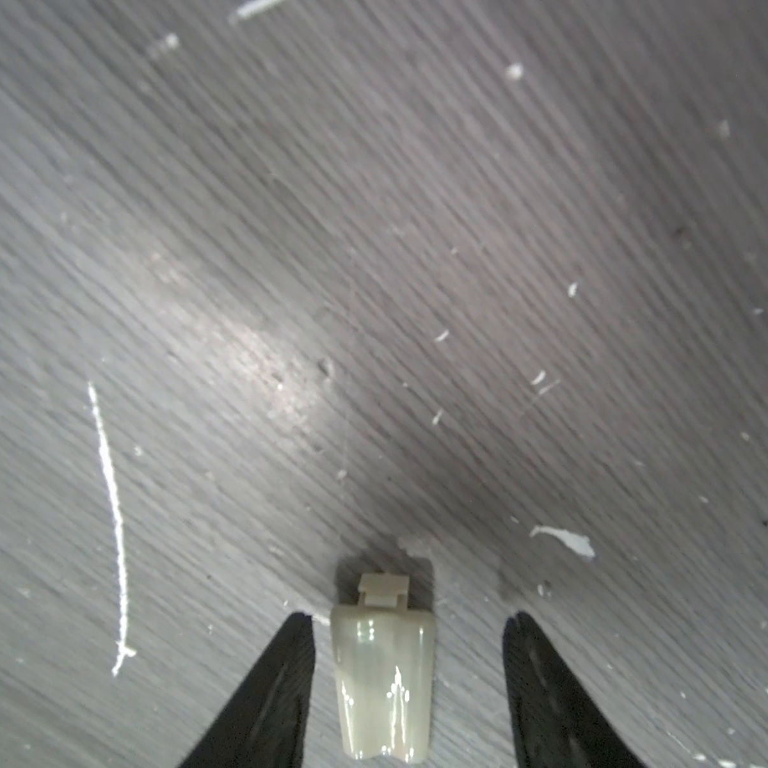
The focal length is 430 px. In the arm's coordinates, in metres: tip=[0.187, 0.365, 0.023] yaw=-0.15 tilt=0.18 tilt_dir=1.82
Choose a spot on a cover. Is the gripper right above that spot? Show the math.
Cover: at (383, 671)
Going straight down, the gripper lands at: (407, 620)
Gap right in the picture ≈ -0.004 m
Gap up in the picture ≈ -0.011 m
Picture right, in the arm's axes = (cos(yaw), sin(yaw)) = (cos(-0.15), sin(-0.15)) = (0.989, -0.149)
Picture up, in the arm's axes = (-sin(yaw), cos(yaw)) = (0.149, 0.989)
Move = gap right × picture right + gap up × picture up = -0.004 × (0.989, -0.149) + (-0.011) × (0.149, 0.989) = (-0.006, -0.010) m
Target = tip + move = (0.187, 0.365) + (-0.006, -0.010) = (0.181, 0.355) m
Length of the move = √((-0.006)² + (-0.010)²) = 0.012 m
Lined up (within 0.02 m)? 0.012 < 0.02, so yes
